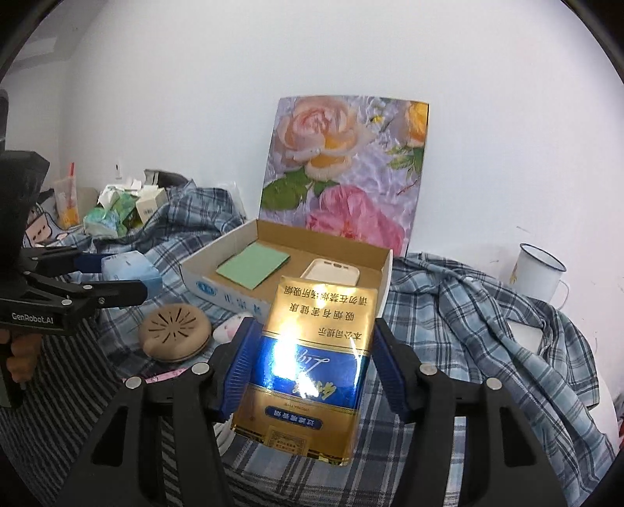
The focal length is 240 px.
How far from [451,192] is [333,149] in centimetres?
23.0

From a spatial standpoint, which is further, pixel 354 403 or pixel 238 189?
pixel 238 189

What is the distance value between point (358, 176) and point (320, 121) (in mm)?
132

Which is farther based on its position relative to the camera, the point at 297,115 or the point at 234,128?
the point at 234,128

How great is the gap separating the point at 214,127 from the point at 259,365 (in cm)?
60.0

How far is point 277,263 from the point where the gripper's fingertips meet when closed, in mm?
225

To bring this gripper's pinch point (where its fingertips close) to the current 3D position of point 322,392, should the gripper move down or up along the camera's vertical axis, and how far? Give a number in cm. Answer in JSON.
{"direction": "down", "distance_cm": 2.0}

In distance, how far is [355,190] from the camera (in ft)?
1.28

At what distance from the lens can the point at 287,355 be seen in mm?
103

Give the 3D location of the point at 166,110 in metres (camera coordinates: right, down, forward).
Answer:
(-0.451, -0.469, 0.540)

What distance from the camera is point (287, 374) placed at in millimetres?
98

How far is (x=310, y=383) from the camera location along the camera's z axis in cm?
9.5

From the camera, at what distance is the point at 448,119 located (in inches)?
12.70

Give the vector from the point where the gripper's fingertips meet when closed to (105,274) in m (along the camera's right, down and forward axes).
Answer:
(-0.166, -0.025, 0.011)

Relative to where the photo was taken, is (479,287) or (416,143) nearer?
(479,287)

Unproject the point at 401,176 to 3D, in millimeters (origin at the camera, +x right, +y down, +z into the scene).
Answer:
(147, -137, 356)

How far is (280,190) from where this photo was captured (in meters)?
0.45

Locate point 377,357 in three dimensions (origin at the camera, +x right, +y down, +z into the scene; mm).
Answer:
(30, 43, 99)

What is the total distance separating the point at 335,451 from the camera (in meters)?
0.08

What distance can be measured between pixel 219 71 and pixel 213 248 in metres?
0.49

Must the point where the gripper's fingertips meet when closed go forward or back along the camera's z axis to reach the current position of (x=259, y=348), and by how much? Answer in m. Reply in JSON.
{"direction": "back", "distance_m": 0.023}

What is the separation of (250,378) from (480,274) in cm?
37.2

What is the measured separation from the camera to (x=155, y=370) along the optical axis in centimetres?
17.3

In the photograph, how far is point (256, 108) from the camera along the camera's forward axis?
45.0 centimetres

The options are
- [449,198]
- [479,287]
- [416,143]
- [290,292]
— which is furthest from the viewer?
[449,198]

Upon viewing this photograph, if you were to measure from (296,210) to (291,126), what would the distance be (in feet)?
0.56

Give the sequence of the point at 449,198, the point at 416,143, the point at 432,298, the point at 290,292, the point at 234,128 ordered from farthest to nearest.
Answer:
the point at 234,128, the point at 449,198, the point at 416,143, the point at 432,298, the point at 290,292
